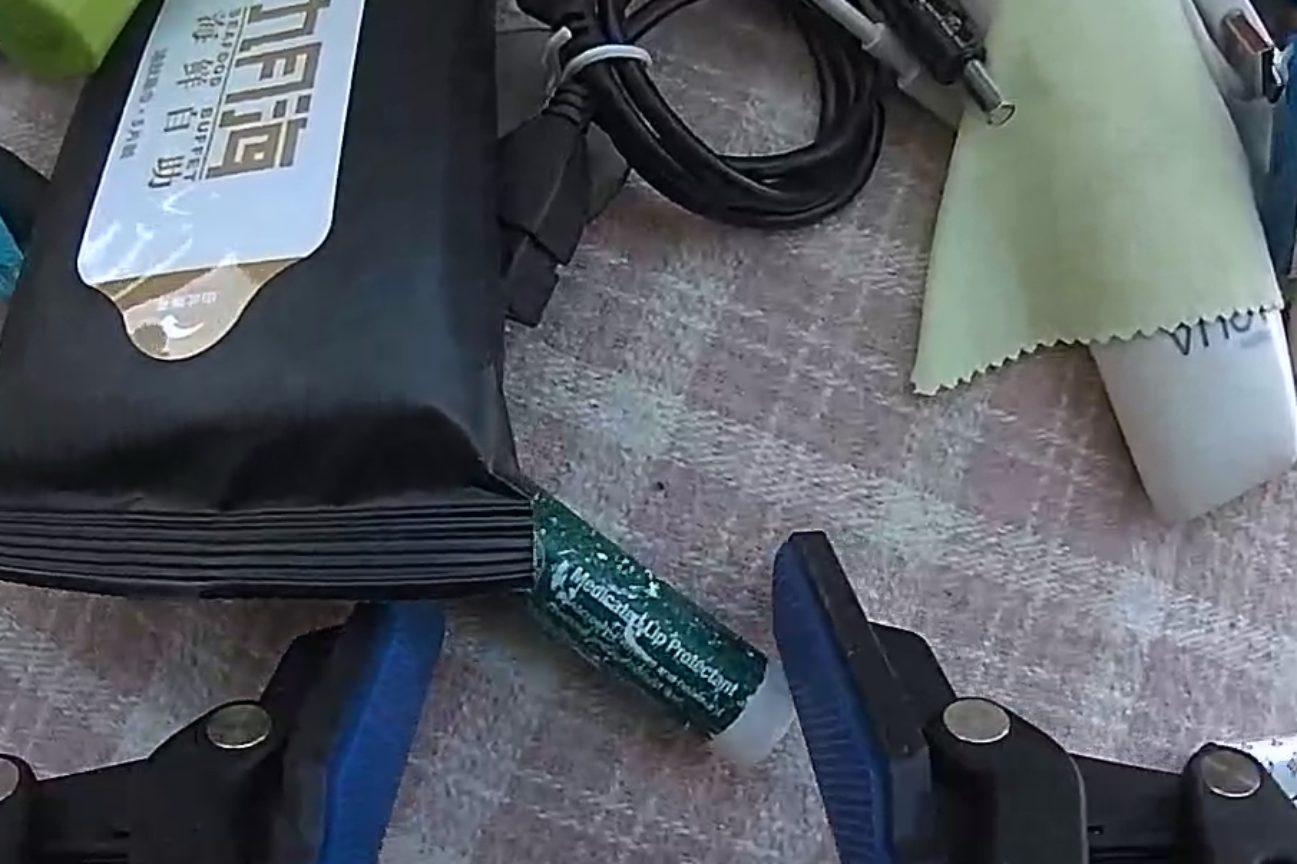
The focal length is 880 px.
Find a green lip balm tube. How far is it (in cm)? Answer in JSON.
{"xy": [651, 628], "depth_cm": 11.0}
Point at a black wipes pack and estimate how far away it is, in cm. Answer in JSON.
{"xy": [257, 241], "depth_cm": 10.4}
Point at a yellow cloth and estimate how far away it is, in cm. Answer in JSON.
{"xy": [1102, 126], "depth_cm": 12.4}
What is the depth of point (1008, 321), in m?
0.135
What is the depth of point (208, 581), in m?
0.087
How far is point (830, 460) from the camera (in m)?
0.131
